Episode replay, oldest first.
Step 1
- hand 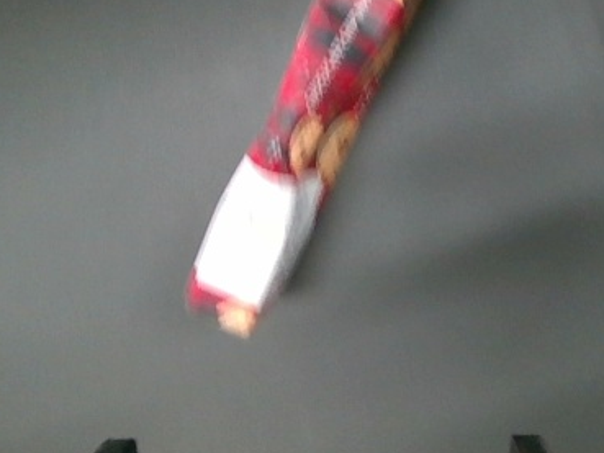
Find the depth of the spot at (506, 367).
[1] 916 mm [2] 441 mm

2

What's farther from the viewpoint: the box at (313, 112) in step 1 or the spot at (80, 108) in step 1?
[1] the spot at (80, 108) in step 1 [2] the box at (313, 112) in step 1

1

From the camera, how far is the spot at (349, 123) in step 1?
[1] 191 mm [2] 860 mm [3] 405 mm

3

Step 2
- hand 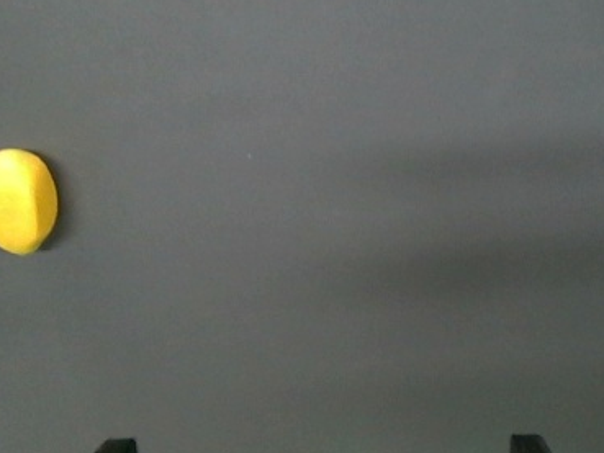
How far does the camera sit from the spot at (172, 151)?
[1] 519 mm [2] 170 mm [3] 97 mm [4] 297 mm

1

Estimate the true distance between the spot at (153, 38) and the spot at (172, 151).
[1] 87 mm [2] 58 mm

1

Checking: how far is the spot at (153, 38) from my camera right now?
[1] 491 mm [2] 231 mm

1

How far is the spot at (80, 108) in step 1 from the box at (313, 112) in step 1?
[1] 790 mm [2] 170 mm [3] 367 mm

2

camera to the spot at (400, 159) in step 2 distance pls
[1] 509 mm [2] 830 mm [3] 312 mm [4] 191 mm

1

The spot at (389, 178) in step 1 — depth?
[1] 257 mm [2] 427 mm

2

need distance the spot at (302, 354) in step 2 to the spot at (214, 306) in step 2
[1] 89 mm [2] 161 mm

1

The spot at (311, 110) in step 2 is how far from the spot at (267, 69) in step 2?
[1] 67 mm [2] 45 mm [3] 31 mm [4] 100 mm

2

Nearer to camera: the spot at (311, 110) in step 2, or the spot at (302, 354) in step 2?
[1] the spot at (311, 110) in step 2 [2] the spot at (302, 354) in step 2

1

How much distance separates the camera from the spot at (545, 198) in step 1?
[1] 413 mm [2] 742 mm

1

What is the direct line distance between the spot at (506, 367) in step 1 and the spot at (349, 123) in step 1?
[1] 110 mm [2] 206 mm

2

